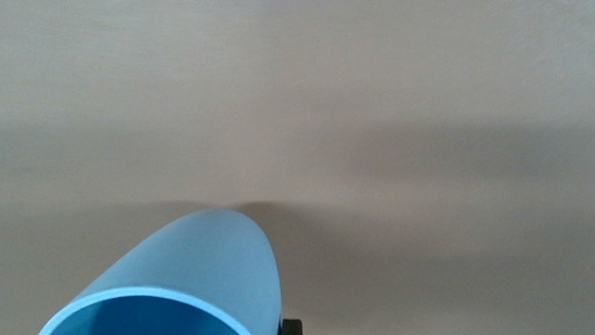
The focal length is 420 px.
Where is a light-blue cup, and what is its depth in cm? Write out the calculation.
Pixel: (193, 294)
Edges: (61, 309), (278, 333)
Apparent size = √((278 − 61)² + (333 − 309)²) = 218 px
Real size ≈ 6.5 cm
Distance = focal length × real size ÷ apparent size = 420 × 6.5 ÷ 218 = 12.5 cm
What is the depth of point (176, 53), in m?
0.22
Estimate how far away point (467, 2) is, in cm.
21.0
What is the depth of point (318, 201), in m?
0.24
